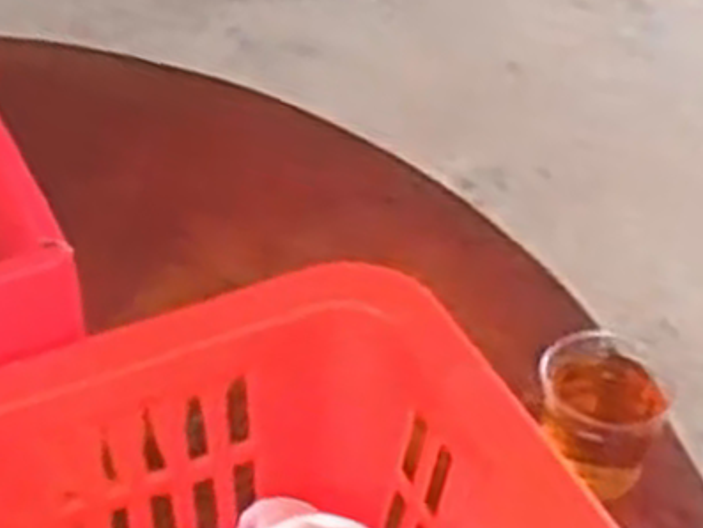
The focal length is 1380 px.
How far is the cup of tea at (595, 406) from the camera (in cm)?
55.3
